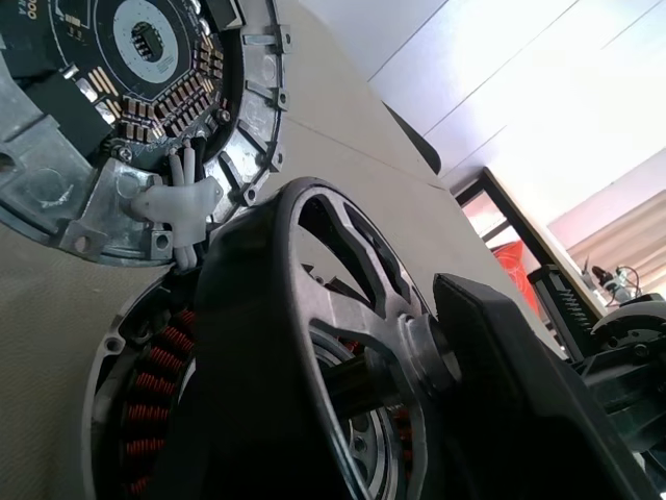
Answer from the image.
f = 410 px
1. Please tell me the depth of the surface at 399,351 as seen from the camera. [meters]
I'd estimate 0.072 meters.
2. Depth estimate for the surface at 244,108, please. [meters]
0.110 meters from the camera.
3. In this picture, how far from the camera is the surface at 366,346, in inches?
Roughly 2.7 inches from the viewpoint.
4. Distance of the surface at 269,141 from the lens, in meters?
0.118 meters, roughly.
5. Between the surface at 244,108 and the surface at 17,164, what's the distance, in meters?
Somewhere around 0.055 meters.
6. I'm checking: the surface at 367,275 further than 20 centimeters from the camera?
nope
